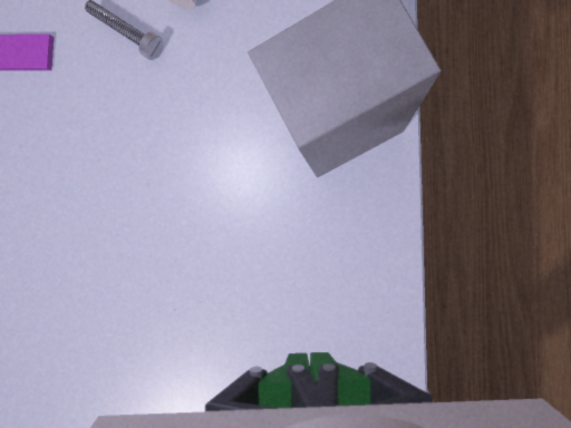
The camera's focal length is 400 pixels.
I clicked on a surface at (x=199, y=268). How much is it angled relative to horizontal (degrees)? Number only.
0
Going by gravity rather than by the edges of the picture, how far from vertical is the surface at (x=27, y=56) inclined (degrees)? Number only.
90
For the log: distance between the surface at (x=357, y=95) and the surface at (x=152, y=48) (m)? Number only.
0.231
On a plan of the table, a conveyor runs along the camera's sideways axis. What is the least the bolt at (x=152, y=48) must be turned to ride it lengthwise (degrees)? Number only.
34
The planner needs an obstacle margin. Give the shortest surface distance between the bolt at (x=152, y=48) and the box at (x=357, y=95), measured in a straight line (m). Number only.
0.131
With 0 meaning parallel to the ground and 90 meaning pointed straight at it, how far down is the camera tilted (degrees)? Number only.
81
